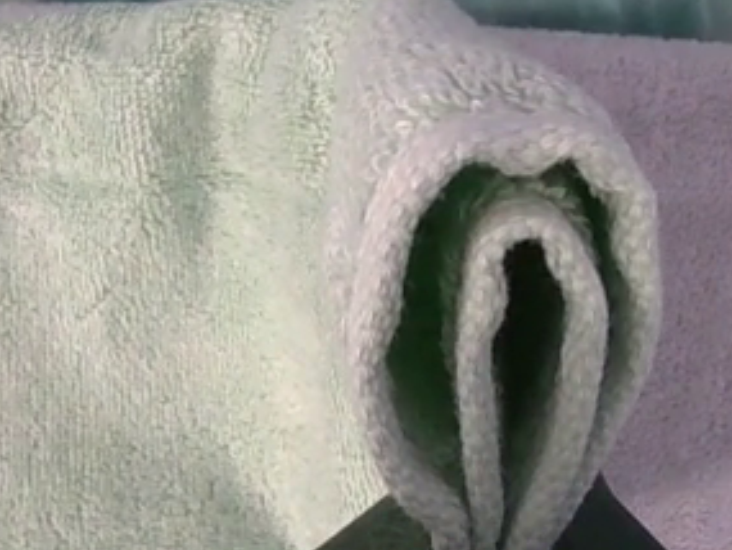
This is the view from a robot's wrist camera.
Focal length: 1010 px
What is the distance between the camera and the surface at 312,307?
Answer:
173 millimetres.
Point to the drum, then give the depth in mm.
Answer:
Not in frame.
What is the distance between the sage green towel at 42,301 and the surface at 312,435, measured point to point?
Answer:
58 millimetres.
